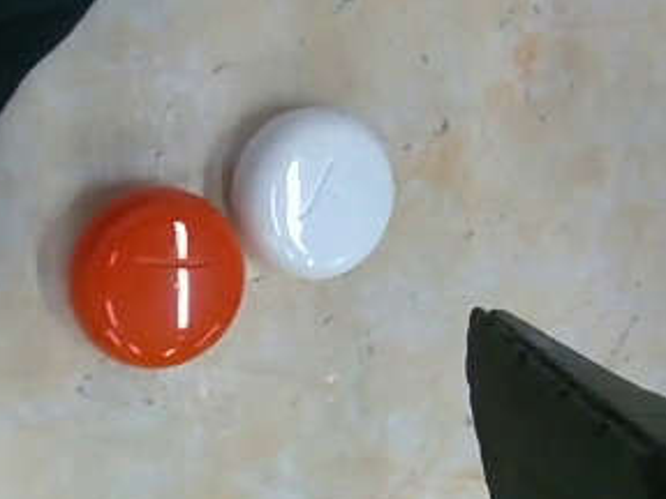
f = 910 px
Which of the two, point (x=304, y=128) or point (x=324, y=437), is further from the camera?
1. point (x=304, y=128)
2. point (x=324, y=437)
2.

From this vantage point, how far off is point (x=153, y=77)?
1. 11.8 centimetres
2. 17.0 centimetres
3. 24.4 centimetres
3.

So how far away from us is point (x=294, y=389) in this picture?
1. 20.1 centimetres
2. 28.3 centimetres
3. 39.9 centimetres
2.

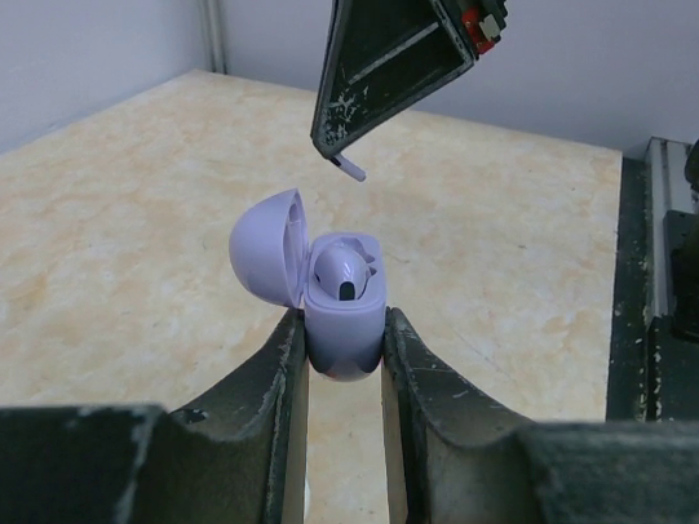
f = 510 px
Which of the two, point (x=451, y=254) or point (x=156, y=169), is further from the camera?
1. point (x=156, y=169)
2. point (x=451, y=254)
1.

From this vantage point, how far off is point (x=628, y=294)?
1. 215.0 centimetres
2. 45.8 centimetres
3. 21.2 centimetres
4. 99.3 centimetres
2.

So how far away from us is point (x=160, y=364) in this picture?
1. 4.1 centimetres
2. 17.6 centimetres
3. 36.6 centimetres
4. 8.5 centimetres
3.

